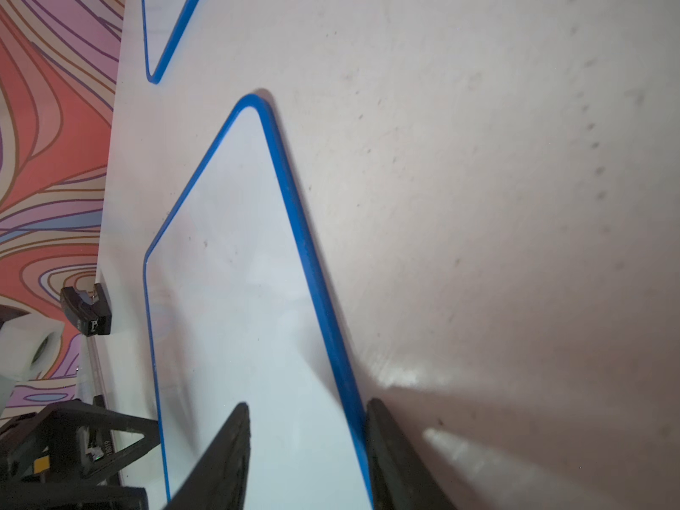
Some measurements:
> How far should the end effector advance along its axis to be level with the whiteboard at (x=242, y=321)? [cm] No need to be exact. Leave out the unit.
6
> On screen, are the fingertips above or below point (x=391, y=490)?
above
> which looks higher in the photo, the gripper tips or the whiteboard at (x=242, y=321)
the whiteboard at (x=242, y=321)
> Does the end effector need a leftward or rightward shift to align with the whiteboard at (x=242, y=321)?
left
